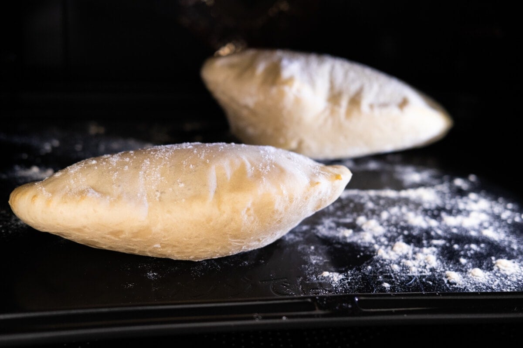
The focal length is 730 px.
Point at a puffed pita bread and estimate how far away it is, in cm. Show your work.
Pixel: (181, 198)
Edges: (14, 208), (343, 187)
Size in pixels = √((343 - 14)² + (208 - 187)²) = 330 px
Physical size ≈ 16.0 cm
Depth = focal length · physical size / size in pixels = 730 · 16.0 / 330 = 35.4 cm
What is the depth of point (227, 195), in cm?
34.6
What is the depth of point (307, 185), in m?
0.359
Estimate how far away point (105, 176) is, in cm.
35.5
